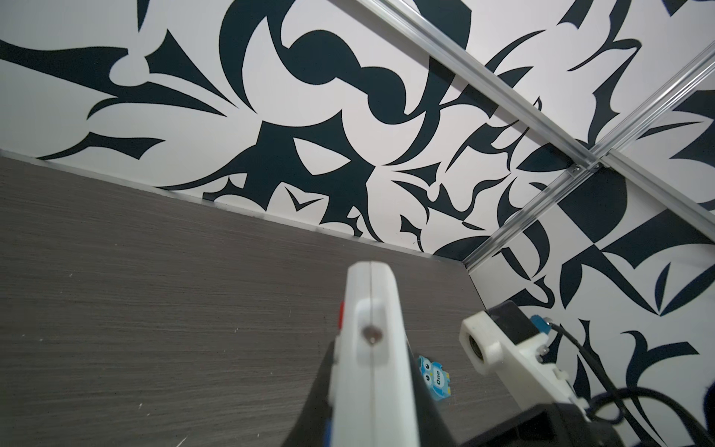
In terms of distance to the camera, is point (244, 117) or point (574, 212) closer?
point (244, 117)

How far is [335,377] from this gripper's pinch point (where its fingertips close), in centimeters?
3.9

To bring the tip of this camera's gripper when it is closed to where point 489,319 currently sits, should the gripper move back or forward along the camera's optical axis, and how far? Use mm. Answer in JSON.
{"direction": "forward", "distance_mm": 99}

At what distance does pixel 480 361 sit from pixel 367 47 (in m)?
0.406

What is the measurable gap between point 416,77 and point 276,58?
0.228 meters

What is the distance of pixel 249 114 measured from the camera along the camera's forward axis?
1.366 ft

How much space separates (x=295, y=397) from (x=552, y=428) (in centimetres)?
33.1

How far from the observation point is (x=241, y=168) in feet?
1.557

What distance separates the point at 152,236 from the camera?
0.386m

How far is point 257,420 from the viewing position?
0.310 metres

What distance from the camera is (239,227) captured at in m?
0.476

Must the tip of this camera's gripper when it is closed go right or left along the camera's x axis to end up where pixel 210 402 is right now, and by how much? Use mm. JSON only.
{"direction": "left", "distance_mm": 186}

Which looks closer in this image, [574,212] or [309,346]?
[309,346]

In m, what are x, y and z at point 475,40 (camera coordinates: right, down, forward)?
(0.175, -0.262, 0.404)

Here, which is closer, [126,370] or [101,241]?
[126,370]

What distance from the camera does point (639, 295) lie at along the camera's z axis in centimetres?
50.9

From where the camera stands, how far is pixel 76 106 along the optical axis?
1.184 ft

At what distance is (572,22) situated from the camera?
1.354ft

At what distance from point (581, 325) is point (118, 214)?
3.044ft

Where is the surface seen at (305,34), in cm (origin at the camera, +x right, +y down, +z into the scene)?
(-8.8, -24.2, 36.0)

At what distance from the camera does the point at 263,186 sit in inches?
20.05

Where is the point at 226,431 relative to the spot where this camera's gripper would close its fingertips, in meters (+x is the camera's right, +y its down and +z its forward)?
(-0.162, 0.185, 0.196)

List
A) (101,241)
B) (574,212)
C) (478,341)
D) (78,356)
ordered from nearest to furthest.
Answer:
(478,341)
(78,356)
(101,241)
(574,212)

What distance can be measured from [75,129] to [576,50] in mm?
836

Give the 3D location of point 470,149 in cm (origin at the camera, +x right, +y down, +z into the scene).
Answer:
(23.1, -13.3, 55.5)

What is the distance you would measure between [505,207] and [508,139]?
22.6 centimetres

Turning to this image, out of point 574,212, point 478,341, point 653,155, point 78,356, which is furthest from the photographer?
point 574,212
